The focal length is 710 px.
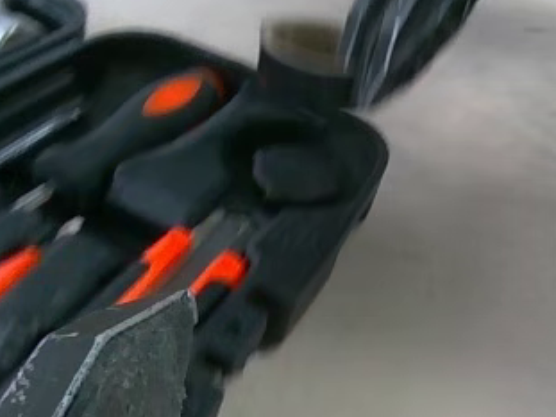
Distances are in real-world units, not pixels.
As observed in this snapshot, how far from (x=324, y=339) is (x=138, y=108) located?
4.47 inches

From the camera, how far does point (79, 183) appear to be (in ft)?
0.80

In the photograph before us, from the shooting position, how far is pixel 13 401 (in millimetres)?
68

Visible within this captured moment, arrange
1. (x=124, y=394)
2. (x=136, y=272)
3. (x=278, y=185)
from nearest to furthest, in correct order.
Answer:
(x=124, y=394), (x=136, y=272), (x=278, y=185)

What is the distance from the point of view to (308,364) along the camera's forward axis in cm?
21.3

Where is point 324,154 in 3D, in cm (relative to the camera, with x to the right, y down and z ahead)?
(1.8, -2.0, 26.9)

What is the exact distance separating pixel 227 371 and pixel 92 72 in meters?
0.16

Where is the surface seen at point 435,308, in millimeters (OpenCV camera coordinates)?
(53, 34, 235)

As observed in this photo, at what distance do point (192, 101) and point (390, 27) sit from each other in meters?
0.08

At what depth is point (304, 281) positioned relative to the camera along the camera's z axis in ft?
0.71

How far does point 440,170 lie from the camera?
301 mm

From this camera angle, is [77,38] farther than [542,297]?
Yes

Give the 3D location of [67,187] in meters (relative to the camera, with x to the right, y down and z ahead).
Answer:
(-0.067, -0.006, 0.242)

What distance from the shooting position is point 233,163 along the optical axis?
26.2cm

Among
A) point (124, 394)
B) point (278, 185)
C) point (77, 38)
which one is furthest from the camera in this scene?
point (77, 38)

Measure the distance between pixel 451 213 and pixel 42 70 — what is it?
165mm

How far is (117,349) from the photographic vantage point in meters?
0.08

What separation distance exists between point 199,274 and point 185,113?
83 mm

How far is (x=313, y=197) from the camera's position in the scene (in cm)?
25.3

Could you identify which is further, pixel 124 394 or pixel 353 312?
pixel 353 312

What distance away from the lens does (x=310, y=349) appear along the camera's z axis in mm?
217

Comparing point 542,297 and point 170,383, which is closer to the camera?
point 170,383

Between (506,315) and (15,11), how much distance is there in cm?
24.5
